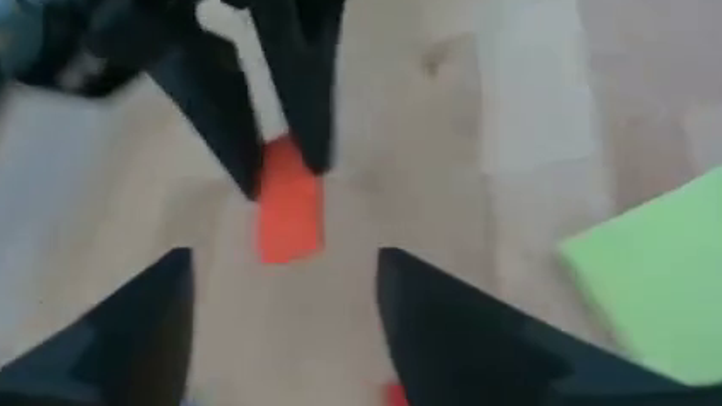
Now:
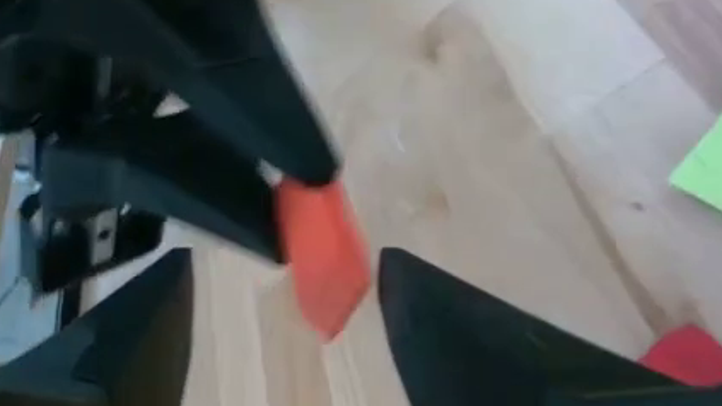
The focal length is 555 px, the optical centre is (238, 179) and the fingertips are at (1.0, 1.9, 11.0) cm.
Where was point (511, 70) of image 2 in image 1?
[485, 111]
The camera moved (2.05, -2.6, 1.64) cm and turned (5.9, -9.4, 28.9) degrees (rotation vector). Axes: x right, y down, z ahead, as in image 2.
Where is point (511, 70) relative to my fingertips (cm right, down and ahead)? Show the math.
In image 1: (485, 111)
Lens distortion: small
With the camera's turn undone = (485, 111) rotated by (-5.9, 9.4, -28.9) degrees = (538, 22)
Shift in y = 22 − 70 = -48 px
Pixels from centre = 22 − 179 = -157 px
Depth = (focal length × move down − pixels from centre × move ahead) / shift = (555 × (-2.6) − (-157) × 1.64) / (-48) = (-1443 − (-257.48)) / (-48) = -1185.52 / (-48) = 24.7 cm
Right of the camera = (x − centre x) × depth / focal length = (511 − 238) × 24.7 / 555 = 12.1 cm
Down from the camera = (y − centre y) × depth / focal length = (70 − 179) × 24.7 / 555 = -4.9 cm
Offset = (right, down, depth) − fingertips = (12.1, -4.9, 24.7) − (1.0, 1.9, 11.0) = (11.1, -6.8, 13.7) cm
Between the fingers? no
